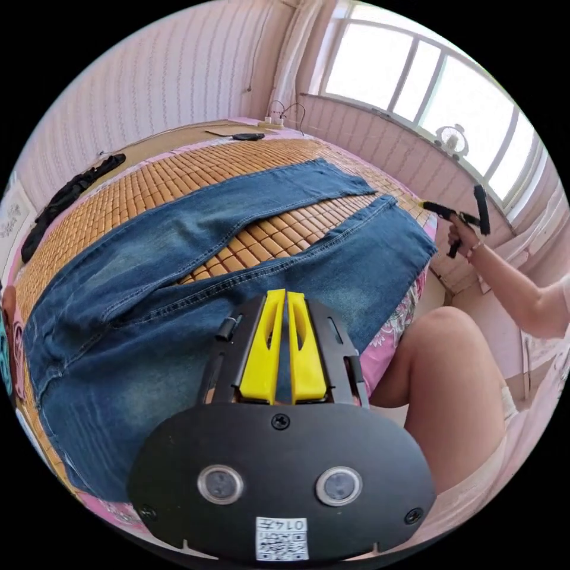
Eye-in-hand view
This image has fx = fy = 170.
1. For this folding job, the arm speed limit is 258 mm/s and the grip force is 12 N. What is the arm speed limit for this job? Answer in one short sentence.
The arm speed limit is 258 mm/s.
2. Pixel (260, 181) and pixel (361, 314): which one is nearer to the camera? Answer in a sentence.
Between pixel (260, 181) and pixel (361, 314), the lens is nearest to pixel (361, 314).
3. Estimate how far from the lens the bamboo mat at (178, 172) is. A rough figure will do. Answer in a sentence.
The bamboo mat at (178, 172) has a depth from the camera of 39 centimeters.
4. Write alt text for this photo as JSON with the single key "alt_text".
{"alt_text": "Fisheye view from a gripper with yellow jaws over a pair of blue jeans spread on a bed, with a person sitting to the right near a window."}
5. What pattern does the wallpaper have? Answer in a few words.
Vertical stripes
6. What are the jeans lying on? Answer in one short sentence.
The jeans are lying on a brown tiled mat on the bed.
